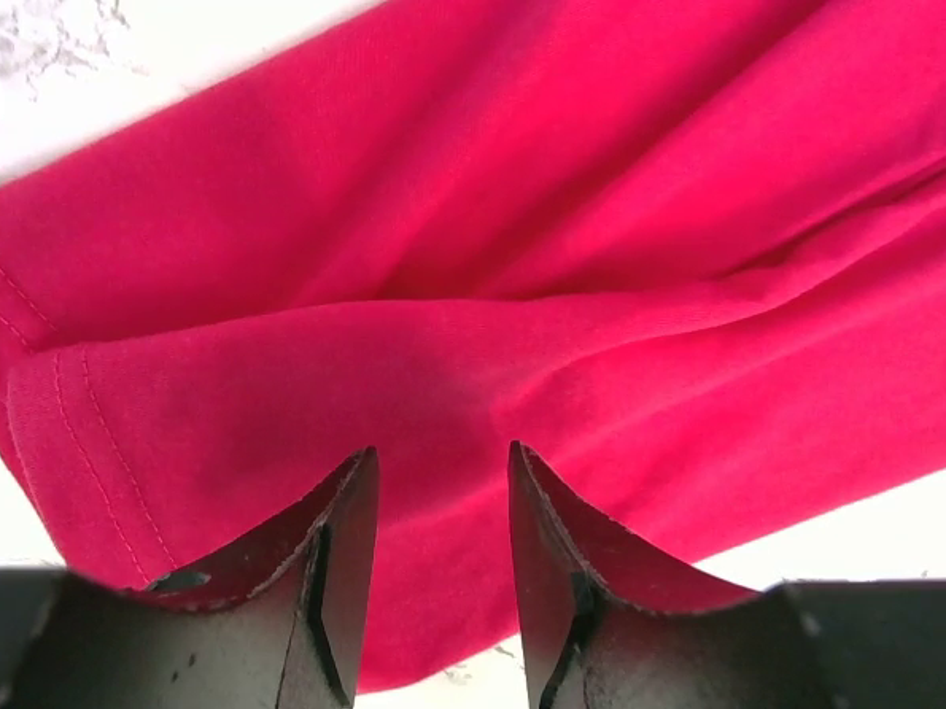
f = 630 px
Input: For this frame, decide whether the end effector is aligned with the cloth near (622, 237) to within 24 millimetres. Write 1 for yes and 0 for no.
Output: 0
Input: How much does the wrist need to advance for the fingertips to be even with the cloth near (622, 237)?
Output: Approximately 4.7 centimetres.
